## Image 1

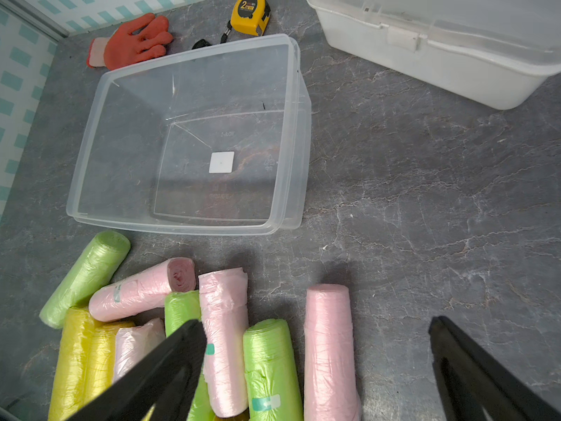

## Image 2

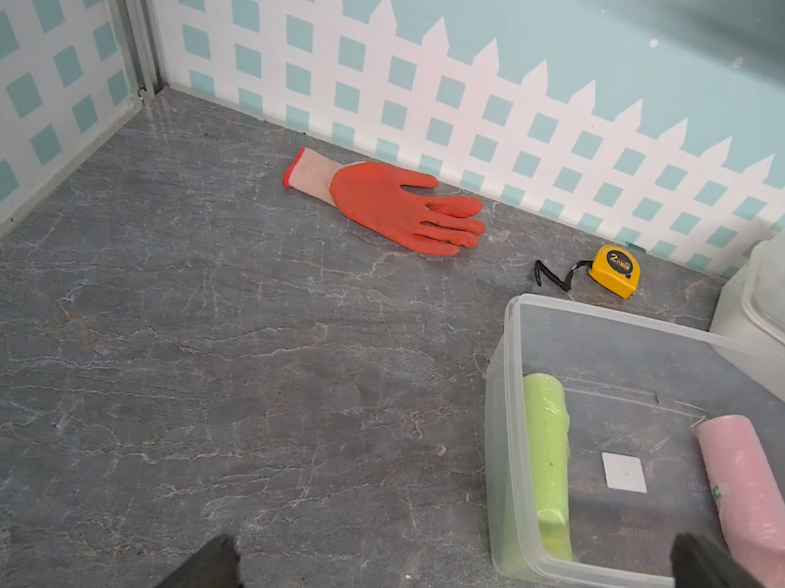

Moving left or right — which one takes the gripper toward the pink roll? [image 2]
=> right
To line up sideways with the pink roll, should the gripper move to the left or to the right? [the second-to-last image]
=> left
